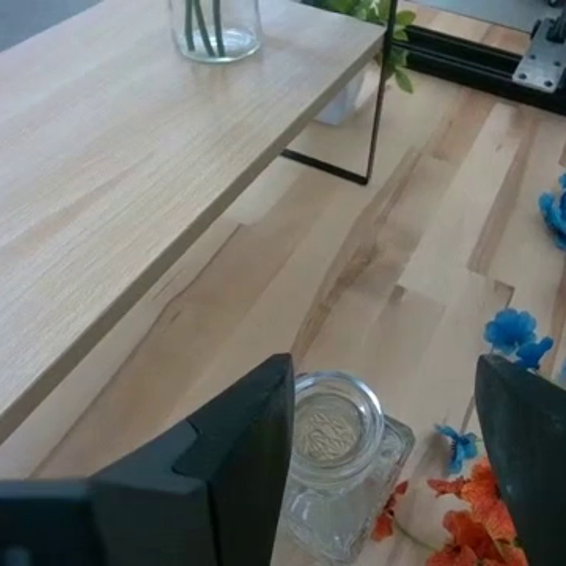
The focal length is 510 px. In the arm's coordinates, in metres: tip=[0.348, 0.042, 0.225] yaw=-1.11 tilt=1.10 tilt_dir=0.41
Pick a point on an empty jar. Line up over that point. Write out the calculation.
Empty jar: at (334, 463)
Spot straight below the gripper: (333, 549)
Gap right in the image ~ -0.003 m
Gap up in the image ~ 0.021 m
Image right, in the arm's axes = (cos(yaw), sin(yaw)) = (cos(-1.11), sin(-1.11)) = (0.445, -0.896)
Image up, in the arm's axes = (-sin(yaw), cos(yaw)) = (0.896, 0.445)
Move = gap right * image right + gap up * image up = -0.003 * (0.445, -0.896) + 0.021 * (0.896, 0.445) = (0.017, 0.012) m
New position = tip + move = (0.348, 0.042) + (0.017, 0.012) = (0.365, 0.054) m
Length of the move = sqrt(0.017**2 + 0.012**2) = 0.021 m
Lined up before the move (within 0.02 m)? 0.021 >= 0.02, so no
